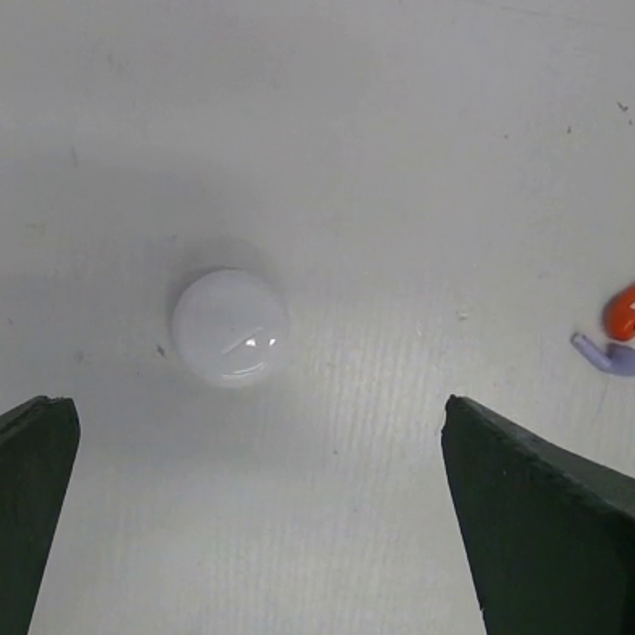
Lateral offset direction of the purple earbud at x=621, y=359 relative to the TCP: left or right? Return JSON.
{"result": "right"}
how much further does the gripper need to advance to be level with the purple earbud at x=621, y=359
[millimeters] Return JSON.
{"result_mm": 91}
